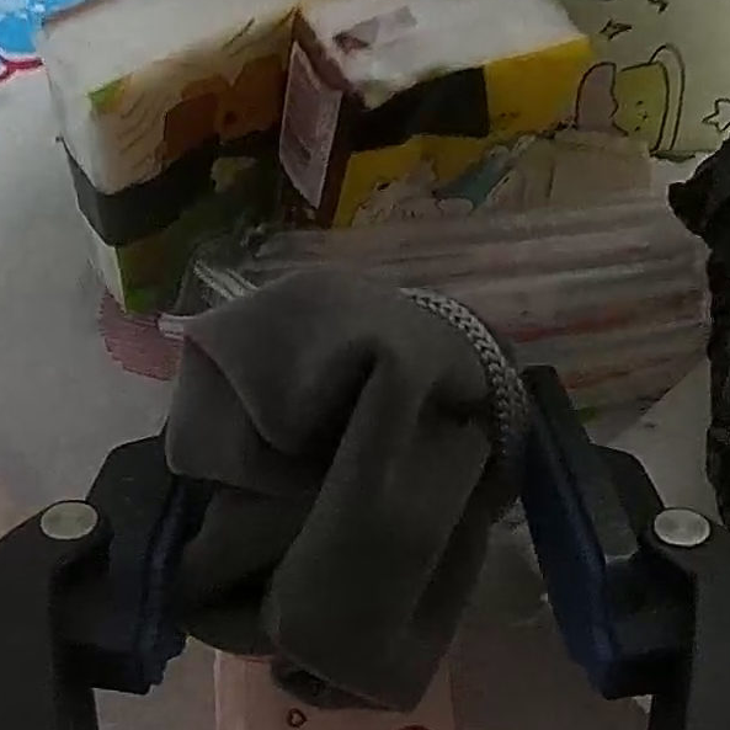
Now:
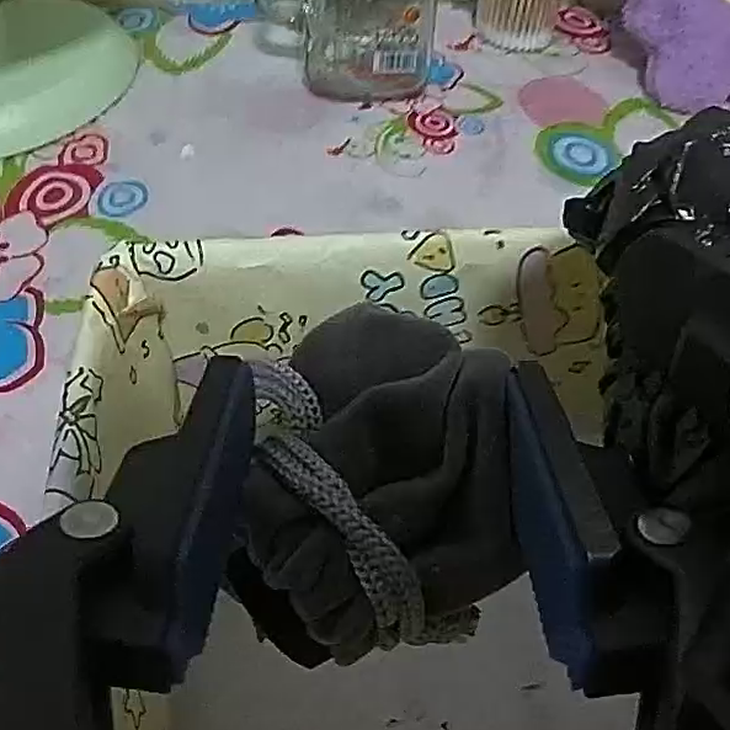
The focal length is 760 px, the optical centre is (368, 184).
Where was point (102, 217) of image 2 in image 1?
out of view
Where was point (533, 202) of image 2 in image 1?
out of view
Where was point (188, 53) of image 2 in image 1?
out of view
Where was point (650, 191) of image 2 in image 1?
moved
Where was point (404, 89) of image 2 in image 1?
out of view
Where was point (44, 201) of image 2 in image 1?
out of view
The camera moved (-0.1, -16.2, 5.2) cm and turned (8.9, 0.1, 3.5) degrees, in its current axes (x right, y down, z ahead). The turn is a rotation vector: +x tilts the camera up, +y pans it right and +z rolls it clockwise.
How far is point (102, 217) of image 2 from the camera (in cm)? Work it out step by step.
Match in image 1: out of view, so can't triangulate
Depth ≈ 35.0 cm
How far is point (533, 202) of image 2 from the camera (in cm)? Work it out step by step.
Match in image 1: out of view, so can't triangulate
Depth ≈ 37.3 cm
